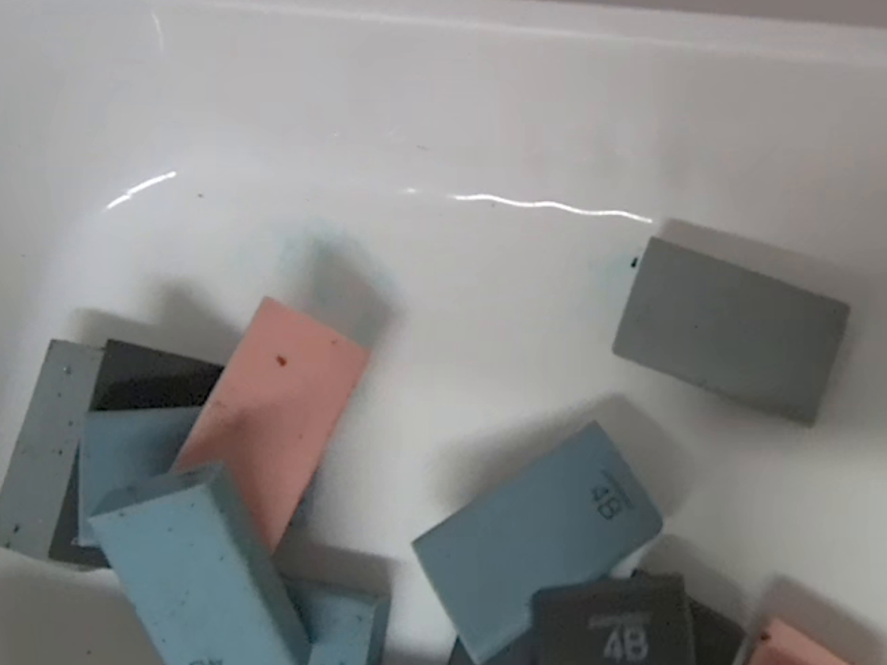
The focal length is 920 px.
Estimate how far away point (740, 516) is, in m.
0.194
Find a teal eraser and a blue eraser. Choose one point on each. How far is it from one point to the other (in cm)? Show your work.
Teal eraser: at (342, 618), depth ≈ 19.2 cm
Blue eraser: at (569, 516), depth ≈ 18.2 cm
Difference across the image ≈ 5.3 cm
Depth difference = 19.2 - 18.2 = 1.0 cm
Distance = √(difference across the image² + depth difference²) = √(5.3² + 1.0²) = 5.4 cm
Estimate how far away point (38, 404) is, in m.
0.208
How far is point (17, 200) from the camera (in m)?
0.201
